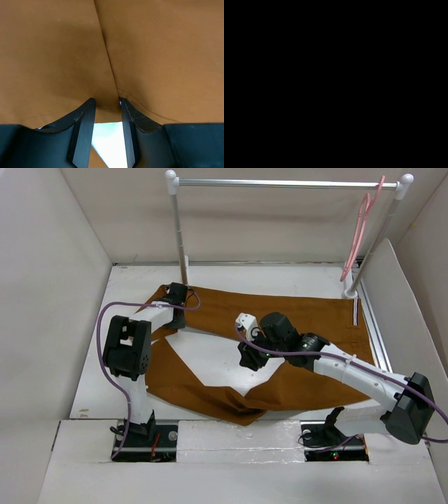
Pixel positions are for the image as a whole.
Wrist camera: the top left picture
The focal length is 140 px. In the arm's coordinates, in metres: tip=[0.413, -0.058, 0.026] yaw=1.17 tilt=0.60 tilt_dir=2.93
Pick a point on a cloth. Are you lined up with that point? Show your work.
Cloth: pixel (157, 52)
Where the gripper would land if lowered vertically: (107, 100)
Gap right in the picture ≈ 0.047 m
Gap up in the picture ≈ 0.053 m
Picture right, in the arm's axes = (cos(yaw), sin(yaw)) = (cos(1.17), sin(1.17)) = (0.390, 0.921)
Picture up, in the arm's axes = (-sin(yaw), cos(yaw)) = (-0.921, 0.390)
Move = gap right · picture right + gap up · picture up = 0.047 · (0.390, 0.921) + 0.053 · (-0.921, 0.390) = (-0.030, 0.064) m
New position = tip + move = (0.413, -0.058) + (-0.030, 0.064) = (0.383, 0.006) m
Length of the move = √((-0.030)² + 0.064²) = 0.071 m
Lined up (within 0.02 m)? 0.071 ≥ 0.02, so no
